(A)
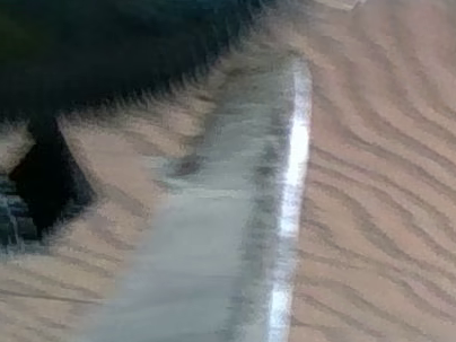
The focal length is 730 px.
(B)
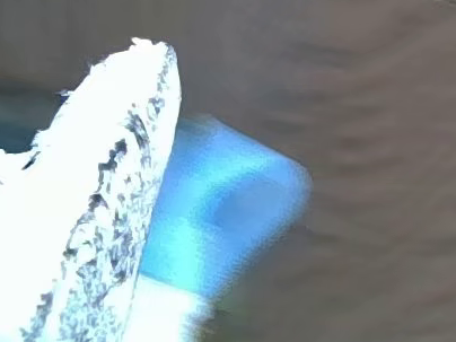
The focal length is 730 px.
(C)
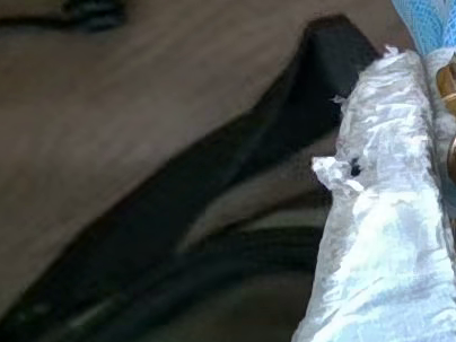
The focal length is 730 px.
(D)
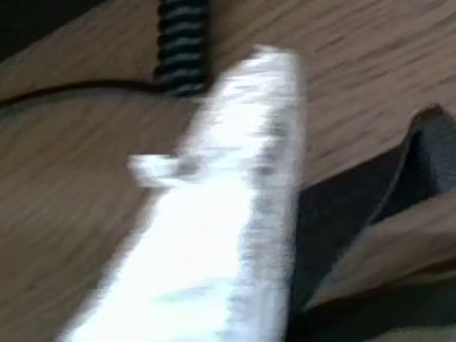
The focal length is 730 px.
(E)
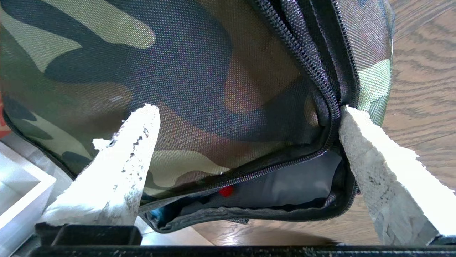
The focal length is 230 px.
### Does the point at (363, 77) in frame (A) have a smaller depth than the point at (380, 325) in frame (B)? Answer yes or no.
yes

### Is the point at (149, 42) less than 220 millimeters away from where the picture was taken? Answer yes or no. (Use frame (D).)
no

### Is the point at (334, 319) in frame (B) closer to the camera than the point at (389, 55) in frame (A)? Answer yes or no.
no

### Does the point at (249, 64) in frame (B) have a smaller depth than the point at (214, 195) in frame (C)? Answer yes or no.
yes

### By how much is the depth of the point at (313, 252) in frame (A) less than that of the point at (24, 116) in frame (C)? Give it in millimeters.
106

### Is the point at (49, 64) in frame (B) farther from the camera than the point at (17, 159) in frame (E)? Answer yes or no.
no

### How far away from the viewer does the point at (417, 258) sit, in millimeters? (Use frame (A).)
264

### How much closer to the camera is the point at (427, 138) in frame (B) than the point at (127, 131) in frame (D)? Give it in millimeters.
114

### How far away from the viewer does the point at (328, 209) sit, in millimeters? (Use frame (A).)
266

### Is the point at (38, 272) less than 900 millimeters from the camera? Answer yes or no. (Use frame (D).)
yes

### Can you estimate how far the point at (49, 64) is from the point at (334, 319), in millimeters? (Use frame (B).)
155

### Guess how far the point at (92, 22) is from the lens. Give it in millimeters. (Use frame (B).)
247

